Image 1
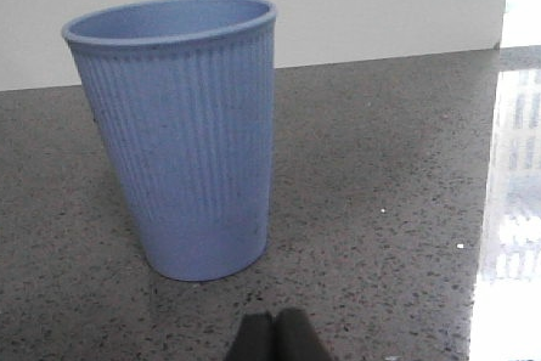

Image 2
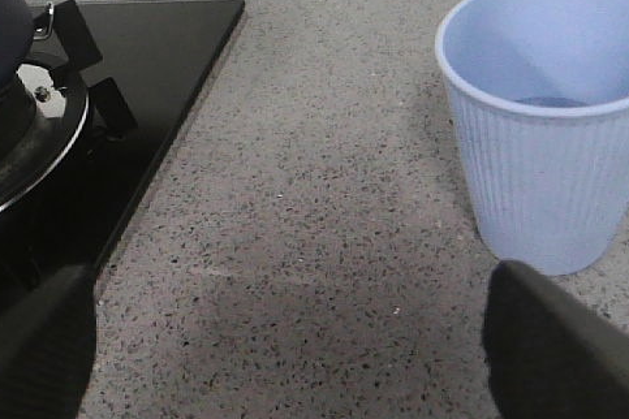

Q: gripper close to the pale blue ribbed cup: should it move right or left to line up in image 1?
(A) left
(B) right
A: (A) left
